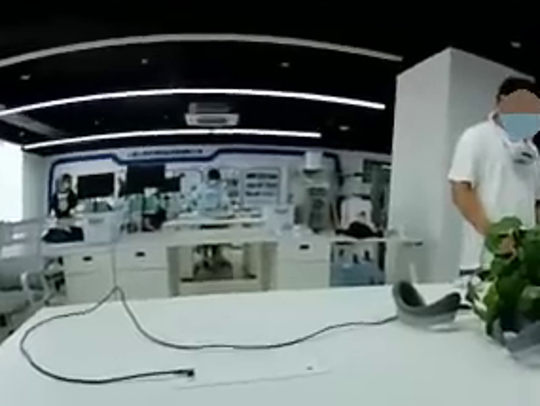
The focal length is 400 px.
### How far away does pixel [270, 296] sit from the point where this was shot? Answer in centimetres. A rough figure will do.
115 cm

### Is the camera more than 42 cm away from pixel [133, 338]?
Yes

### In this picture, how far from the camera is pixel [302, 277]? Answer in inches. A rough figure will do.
113 in

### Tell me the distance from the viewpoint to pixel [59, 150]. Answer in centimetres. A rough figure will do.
571 cm

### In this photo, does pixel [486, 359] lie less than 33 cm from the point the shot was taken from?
No

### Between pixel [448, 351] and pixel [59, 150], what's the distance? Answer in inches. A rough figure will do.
251 in

